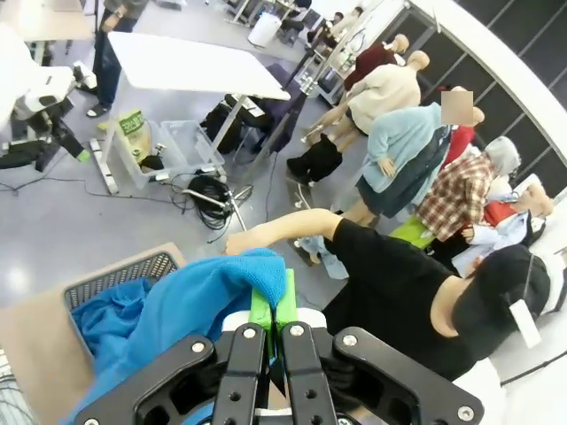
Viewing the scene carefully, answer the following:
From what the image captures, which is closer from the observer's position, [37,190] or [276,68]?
[37,190]

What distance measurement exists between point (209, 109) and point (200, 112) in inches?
6.06

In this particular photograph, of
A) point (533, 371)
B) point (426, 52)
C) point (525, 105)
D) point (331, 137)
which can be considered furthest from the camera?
point (426, 52)

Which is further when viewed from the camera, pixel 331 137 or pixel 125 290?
pixel 331 137

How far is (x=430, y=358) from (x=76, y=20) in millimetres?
2289

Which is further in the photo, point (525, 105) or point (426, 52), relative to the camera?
point (426, 52)

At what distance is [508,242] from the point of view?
1.787 meters

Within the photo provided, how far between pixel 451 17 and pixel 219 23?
182.55 inches

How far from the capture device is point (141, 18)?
3708mm

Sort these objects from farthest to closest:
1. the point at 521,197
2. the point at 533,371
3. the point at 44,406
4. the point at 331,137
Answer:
1. the point at 331,137
2. the point at 521,197
3. the point at 533,371
4. the point at 44,406

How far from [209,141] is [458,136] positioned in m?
2.294

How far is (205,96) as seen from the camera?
131.32 inches

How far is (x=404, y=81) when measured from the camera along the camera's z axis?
2410 mm

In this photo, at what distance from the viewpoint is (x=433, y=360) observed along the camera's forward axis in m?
0.641

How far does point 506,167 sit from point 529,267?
174.7cm

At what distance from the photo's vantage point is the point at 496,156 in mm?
1765

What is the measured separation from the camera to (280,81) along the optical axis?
8.439 feet

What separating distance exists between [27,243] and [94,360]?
134.0 centimetres

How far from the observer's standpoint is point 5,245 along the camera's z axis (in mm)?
1273

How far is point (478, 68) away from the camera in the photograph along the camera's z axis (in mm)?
4942

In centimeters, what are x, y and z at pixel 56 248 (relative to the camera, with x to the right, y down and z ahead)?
(-125.6, 15.1, 146.6)

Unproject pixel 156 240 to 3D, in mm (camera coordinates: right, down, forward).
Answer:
(-787, 120, 1895)

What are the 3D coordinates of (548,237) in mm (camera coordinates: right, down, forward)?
(4356, 273, 3952)
